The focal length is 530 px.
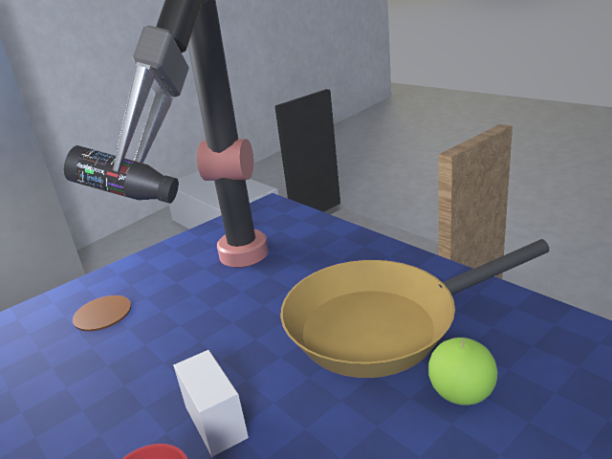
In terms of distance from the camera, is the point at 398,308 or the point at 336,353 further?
the point at 398,308

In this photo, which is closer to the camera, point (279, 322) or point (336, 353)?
point (336, 353)

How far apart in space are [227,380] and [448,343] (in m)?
0.258

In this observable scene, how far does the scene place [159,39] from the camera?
0.588m

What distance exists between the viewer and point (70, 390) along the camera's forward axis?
722 millimetres

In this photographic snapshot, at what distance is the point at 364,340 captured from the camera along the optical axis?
73.8 cm

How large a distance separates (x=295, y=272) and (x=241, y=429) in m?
0.360

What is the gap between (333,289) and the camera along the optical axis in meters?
0.839

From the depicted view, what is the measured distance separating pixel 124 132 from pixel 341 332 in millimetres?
397

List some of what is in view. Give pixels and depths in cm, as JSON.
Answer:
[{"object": "coaster", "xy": [101, 313], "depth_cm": 87.4}, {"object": "bottle", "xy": [121, 182], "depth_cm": 59.1}, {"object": "box", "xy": [211, 402], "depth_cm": 57.6}, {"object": "pan", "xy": [380, 312], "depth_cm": 79.2}]

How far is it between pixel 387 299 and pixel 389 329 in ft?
0.236

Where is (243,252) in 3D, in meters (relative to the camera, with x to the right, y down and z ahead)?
(-0.111, 0.042, 0.944)

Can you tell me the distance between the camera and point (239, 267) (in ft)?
3.149

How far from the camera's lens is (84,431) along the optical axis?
65.3 centimetres

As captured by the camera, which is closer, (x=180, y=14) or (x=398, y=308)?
(x=180, y=14)

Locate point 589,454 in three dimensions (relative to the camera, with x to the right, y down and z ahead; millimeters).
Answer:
(291, 231, 547)

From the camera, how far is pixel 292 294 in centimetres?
79.3

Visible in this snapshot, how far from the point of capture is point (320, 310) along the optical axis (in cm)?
81.3
